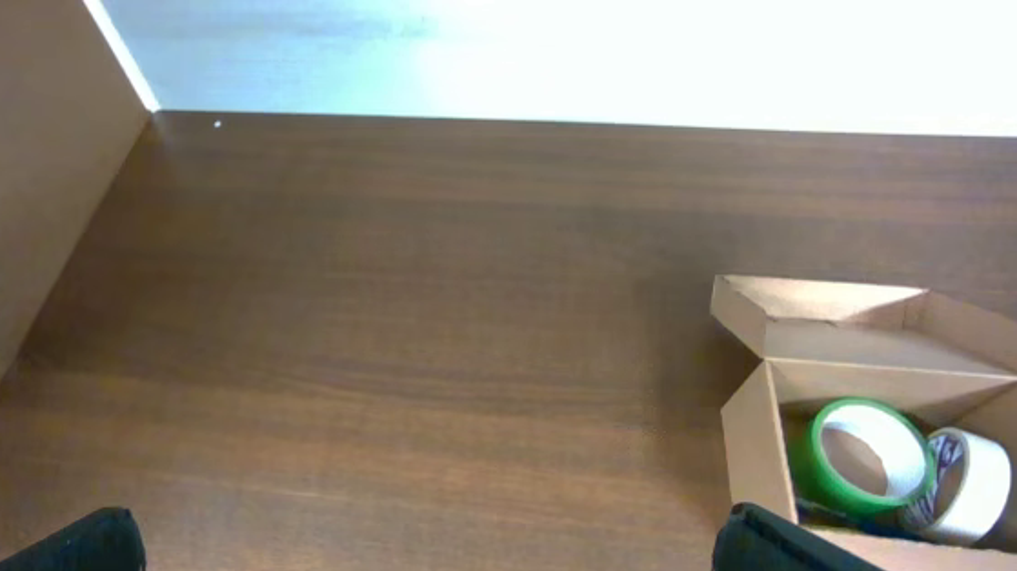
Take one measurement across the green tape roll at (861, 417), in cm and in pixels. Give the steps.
True span ≈ 10.0 cm
Opposite edges: (818, 500), (906, 422)
Span in pixels = √((906 − 818)² + (500 − 422)²) = 118 px
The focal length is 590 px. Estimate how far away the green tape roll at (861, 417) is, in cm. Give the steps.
Distance from the camera = focal length × true span / span in pixels = 590 × 10.0 / 118 = 50.0 cm
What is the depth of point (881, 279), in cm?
62.1
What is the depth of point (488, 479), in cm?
53.4
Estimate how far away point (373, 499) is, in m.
0.53
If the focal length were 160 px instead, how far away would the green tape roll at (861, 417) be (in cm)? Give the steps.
Distance from the camera = focal length × true span / span in pixels = 160 × 10.0 / 118 = 13.6 cm
